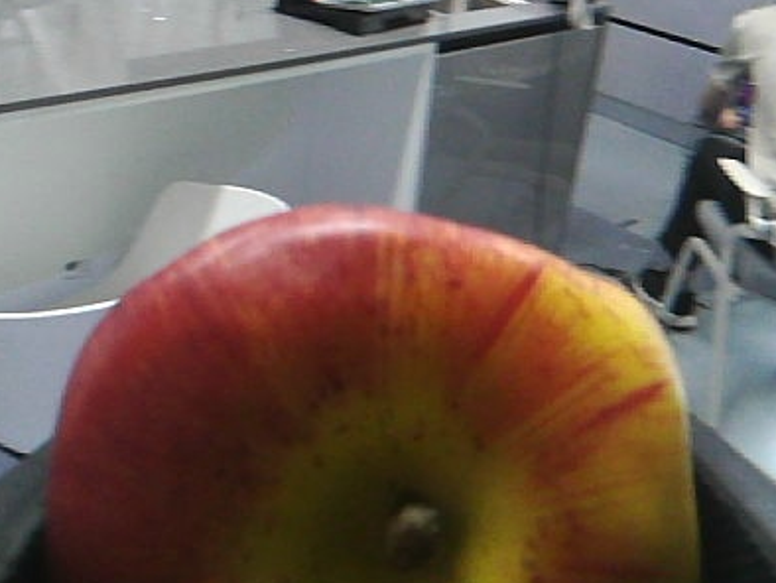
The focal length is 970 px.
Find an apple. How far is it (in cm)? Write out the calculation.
Pixel: (369, 483)
Opposite edges: (50, 470), (690, 470)
Size in pixels = 690 - 50 = 640 px
Real size ≈ 6.0 cm
Depth = focal length * real size / size in pixels = 970 * 6.0 / 640 = 9.1 cm
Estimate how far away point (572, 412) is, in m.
0.09
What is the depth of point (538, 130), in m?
2.22
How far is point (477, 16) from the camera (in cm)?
200.2
